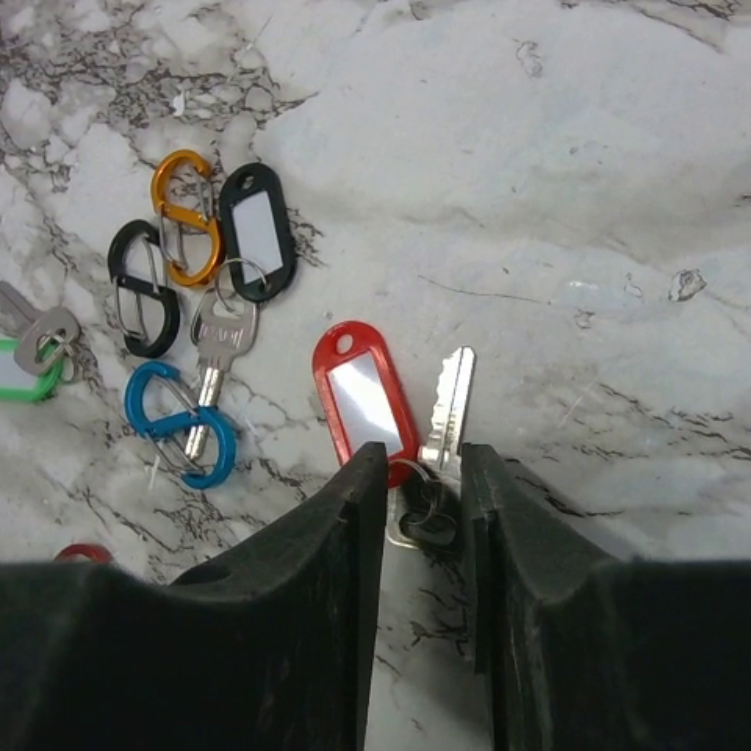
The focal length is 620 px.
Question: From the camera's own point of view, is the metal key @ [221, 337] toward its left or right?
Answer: Left

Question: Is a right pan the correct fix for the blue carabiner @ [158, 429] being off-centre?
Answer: No

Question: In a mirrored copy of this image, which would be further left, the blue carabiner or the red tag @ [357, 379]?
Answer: The red tag

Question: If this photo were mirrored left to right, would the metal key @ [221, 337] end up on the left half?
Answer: No

